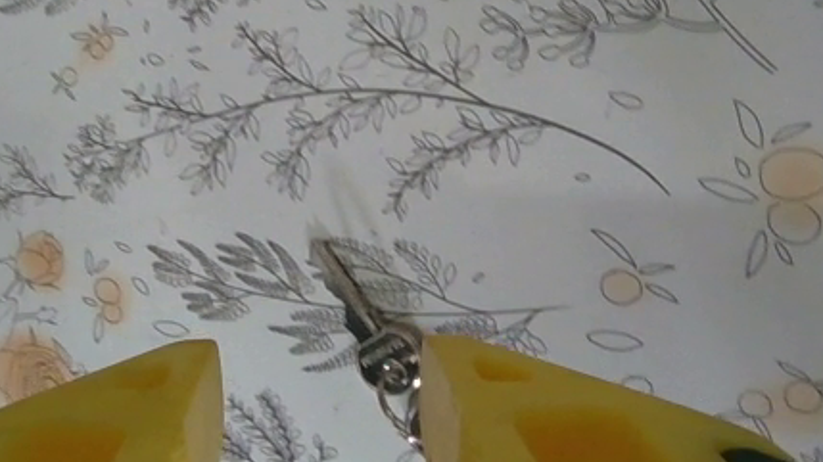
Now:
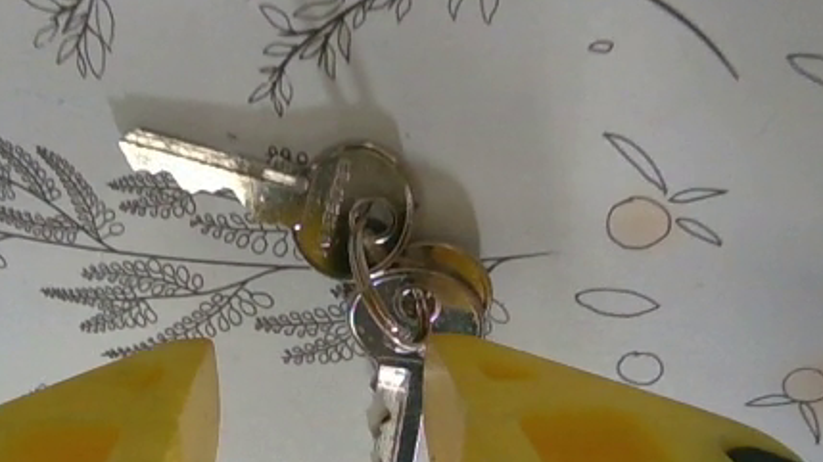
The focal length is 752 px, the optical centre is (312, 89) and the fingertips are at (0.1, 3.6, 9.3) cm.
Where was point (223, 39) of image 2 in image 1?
[367, 178]
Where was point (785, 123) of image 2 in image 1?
[705, 222]
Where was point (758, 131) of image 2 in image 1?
[688, 227]
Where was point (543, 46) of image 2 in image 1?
[548, 178]
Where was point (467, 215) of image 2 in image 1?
[513, 282]
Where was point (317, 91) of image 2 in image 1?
[420, 206]
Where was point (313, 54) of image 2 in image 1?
[417, 185]
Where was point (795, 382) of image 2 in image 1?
[746, 401]
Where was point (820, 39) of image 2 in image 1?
[716, 169]
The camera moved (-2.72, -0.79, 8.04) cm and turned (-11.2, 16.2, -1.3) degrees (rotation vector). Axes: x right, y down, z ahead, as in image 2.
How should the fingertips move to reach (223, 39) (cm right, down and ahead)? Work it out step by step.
In image 1: (367, 178)
Lens distortion: small
Without the rotation = (367, 178) rotated by (11.2, -16.2, 1.3) degrees = (151, 29)
Parallax in x = 151 - 223 = -72 px
Pixels from centre = 151 - 312 = -161 px
Depth = (focal length × move right - pixels from centre × move ahead) / parallax = (752 × (-2.72) - (-161) × 8.04) / (-72) = (-2045.44 - (-1294.44)) / (-72) = -751 / (-72) = 10.4 cm
Right of the camera = (x - centre x) × depth / focal length = (223 - 312) × 10.4 / 752 = -1.2 cm
Down from the camera = (y - centre y) × depth / focal length = (39 - 89) × 10.4 / 752 = -0.7 cm
From the fingertips = (right, down, depth) - fingertips = (-1.2, -0.7, 10.4) - (0.1, 3.6, 9.3) = (-1.3, -4.3, 1.1) cm
Is that point where the fingertips would close? no
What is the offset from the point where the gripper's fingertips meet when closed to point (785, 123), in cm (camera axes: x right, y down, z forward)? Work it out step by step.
In image 1: (705, 222)
Lens distortion: small
Without the rotation = (705, 222) rotated by (11.2, -16.2, 1.3) degrees = (458, 73)
Parallax in x = 458 - 785 = -327 px
Pixels from centre = 458 - 312 = 146 px
Depth = (focal length × move right - pixels from centre × move ahead) / parallax = (752 × (-2.72) - 146 × 8.04) / (-327) = (-2045.44 - 1173.84) / (-327) = -3219.28 / (-327) = 9.8 cm
Right of the camera = (x - centre x) × depth / focal length = (785 - 312) × 9.8 / 752 = 6.2 cm
Down from the camera = (y - centre y) × depth / focal length = (123 - 89) × 9.8 / 752 = 0.4 cm
From the fingertips = (right, down, depth) - fingertips = (6.2, 0.4, 9.8) - (0.1, 3.6, 9.3) = (6.1, -3.2, 0.5) cm
Is that point where the fingertips would close? no
